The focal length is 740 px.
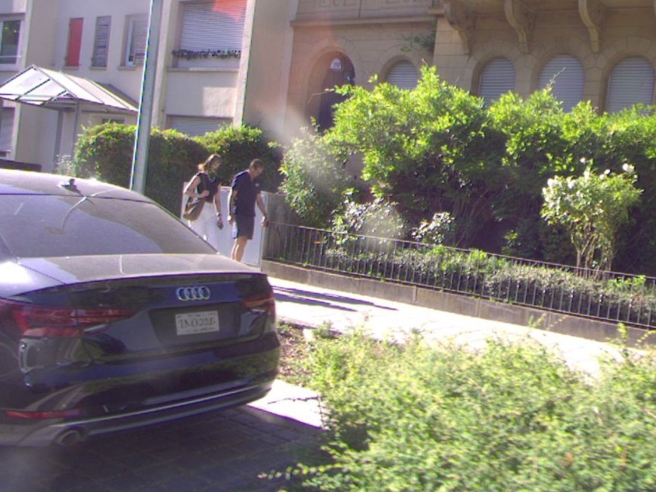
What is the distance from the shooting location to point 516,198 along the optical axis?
37.9 ft

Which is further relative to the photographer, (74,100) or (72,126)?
(72,126)

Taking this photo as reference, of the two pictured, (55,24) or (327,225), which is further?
(55,24)

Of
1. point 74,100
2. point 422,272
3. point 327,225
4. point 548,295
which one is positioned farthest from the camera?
point 74,100

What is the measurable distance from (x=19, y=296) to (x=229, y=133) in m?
14.3

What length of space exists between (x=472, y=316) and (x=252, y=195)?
3.77 m

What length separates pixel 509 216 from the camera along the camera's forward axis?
37.6 ft

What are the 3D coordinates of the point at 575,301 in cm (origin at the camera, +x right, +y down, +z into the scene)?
(306, 67, 885)

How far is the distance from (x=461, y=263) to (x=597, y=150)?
115 inches

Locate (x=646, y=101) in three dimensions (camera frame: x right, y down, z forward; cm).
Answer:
(560, -246, 1233)

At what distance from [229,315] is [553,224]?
294 inches

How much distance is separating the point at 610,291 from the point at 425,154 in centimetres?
462

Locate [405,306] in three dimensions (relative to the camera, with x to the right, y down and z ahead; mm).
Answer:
(1090, 805, 10308)

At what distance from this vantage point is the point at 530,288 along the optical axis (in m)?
9.27

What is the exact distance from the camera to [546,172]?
1055 cm

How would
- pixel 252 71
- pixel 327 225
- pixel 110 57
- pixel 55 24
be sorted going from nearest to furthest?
pixel 327 225 < pixel 252 71 < pixel 110 57 < pixel 55 24

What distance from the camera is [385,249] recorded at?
1131 centimetres

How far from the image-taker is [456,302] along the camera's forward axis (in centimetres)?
983

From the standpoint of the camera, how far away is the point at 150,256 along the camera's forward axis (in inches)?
171

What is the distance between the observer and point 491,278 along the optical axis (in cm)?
975

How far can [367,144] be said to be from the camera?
1422cm

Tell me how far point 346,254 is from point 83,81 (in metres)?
15.1

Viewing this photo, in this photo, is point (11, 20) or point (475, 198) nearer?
point (475, 198)
